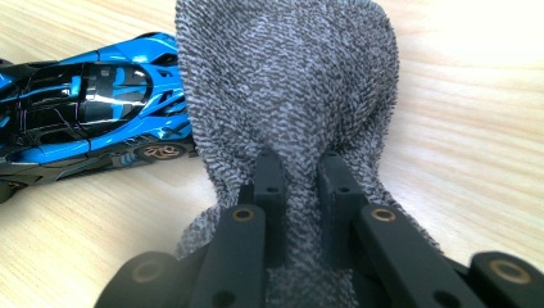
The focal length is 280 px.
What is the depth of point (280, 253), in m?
0.077
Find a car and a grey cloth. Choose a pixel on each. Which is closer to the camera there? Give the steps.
Car: at (95, 118), depth ≈ 12.9 cm
Grey cloth: at (289, 62), depth ≈ 9.9 cm
Comparison: 9.9 < 12.9
Closer to the camera: grey cloth
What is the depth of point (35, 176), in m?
0.139
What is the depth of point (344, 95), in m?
0.098
